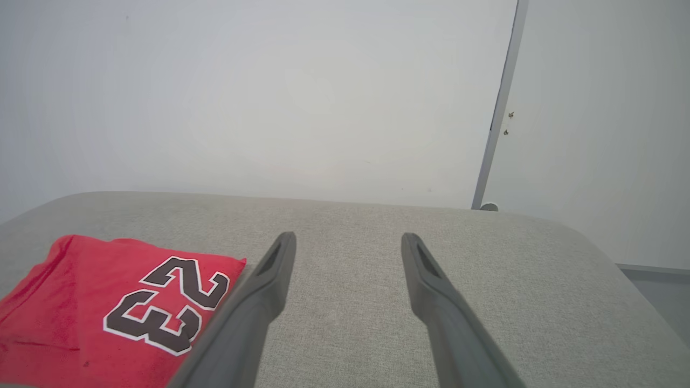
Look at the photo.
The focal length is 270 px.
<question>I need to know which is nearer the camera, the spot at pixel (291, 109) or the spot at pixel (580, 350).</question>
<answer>the spot at pixel (580, 350)</answer>
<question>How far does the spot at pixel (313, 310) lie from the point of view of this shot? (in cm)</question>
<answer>26.7 centimetres</answer>
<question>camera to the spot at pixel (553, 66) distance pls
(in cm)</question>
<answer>52.2 centimetres</answer>
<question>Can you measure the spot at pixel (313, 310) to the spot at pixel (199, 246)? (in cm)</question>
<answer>20.4 centimetres</answer>
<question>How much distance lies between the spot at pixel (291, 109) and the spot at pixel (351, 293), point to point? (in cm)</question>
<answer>47.3 centimetres</answer>
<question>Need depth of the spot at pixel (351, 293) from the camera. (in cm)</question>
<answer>28.3 centimetres</answer>
